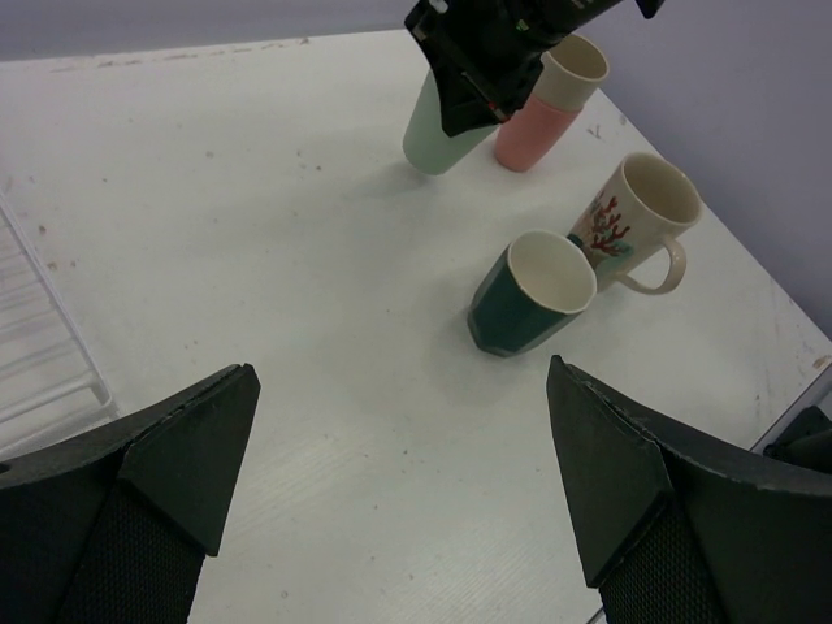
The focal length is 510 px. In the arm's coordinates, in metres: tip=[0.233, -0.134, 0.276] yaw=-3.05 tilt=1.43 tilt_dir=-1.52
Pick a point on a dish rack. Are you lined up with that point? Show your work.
Dish rack: at (56, 395)
Where the gripper would land if it went straight down: (295, 546)
Offset right in the picture ≈ -0.181 m
Offset up in the picture ≈ 0.089 m
Picture right, in the arm's axes = (cos(yaw), sin(yaw)) = (cos(-3.05), sin(-3.05)) = (-0.996, -0.091)
Picture up, in the arm's axes = (-sin(yaw), cos(yaw)) = (0.091, -0.996)
Move = offset right * picture right + offset up * picture up = -0.181 * (-0.996, -0.091) + 0.089 * (0.091, -0.996) = (0.188, -0.072) m
Goal = tip + move = (0.233, -0.134) + (0.188, -0.072) = (0.421, -0.206) m
Distance to move = sqrt(0.188^2 + (-0.072)^2) = 0.201 m
Lined up (within 0.02 m)? 0.201 >= 0.02, so no
